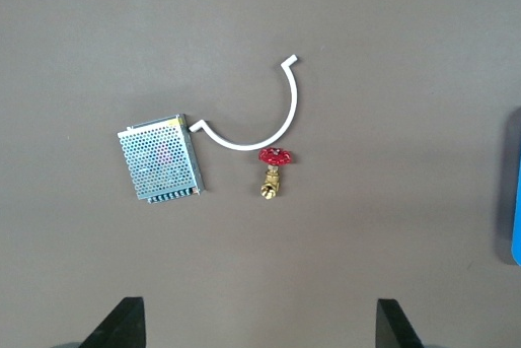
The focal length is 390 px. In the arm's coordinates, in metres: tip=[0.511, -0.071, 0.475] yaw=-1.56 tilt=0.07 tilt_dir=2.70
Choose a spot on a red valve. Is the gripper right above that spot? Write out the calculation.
Red valve: at (274, 156)
Where the gripper would land: (287, 165)
Offset right in the image ≈ -0.020 m
Offset up in the image ≈ 0.020 m
Image right, in the arm's axes = (cos(yaw), sin(yaw)) = (cos(-1.56), sin(-1.56)) = (0.011, -1.000)
Image up, in the arm's axes = (-sin(yaw), cos(yaw)) = (1.000, 0.011)
Move = offset right × image right + offset up × image up = -0.020 × (0.011, -1.000) + 0.020 × (1.000, 0.011) = (0.020, 0.020) m
Target = tip + move = (0.511, -0.071) + (0.020, 0.020) = (0.531, -0.051) m
Distance to move = √(0.020² + 0.020²) = 0.028 m
Lined up (within 0.02 m)? 0.028 ≥ 0.02, so no
